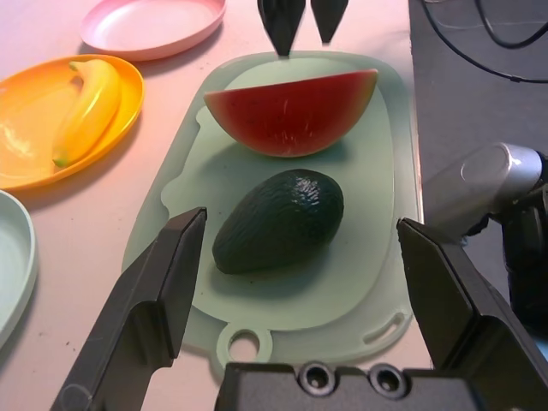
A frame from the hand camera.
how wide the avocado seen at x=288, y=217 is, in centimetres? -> Roughly 5.2 cm.
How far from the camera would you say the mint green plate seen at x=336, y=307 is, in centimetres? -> Around 20.8 cm.
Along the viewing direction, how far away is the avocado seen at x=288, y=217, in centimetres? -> The camera is 19.2 cm from the avocado seen at x=288, y=217.
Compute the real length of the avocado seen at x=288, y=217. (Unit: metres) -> Estimated 0.083 m.
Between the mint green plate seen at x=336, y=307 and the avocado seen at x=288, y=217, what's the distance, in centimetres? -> Around 6.6 cm.
